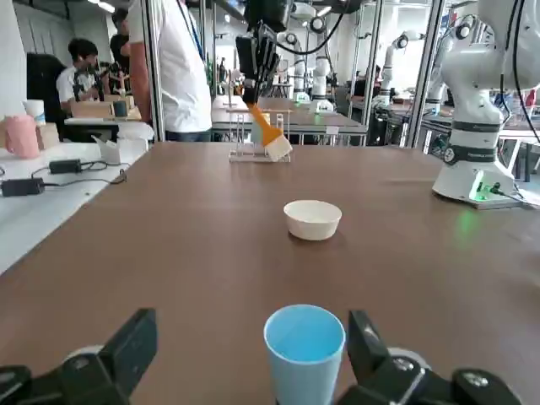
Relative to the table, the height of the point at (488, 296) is 0 mm.
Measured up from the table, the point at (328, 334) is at 68 mm.
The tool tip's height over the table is 200 mm.
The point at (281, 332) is 67 mm above the table.
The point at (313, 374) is 71 mm above the table.
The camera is 307 mm above the table.
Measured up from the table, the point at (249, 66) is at 317 mm.
